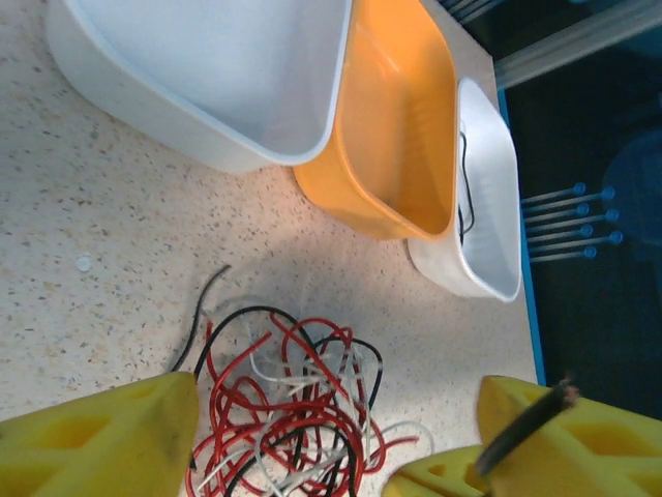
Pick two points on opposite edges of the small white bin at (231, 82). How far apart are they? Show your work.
Real span ~ 15.5 cm
Edge pixels: (73, 86), (337, 86)
Span in the image = 337 - 73 = 264 px
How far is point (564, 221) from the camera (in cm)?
69.4
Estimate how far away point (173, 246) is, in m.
0.241
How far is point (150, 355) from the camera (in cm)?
22.2
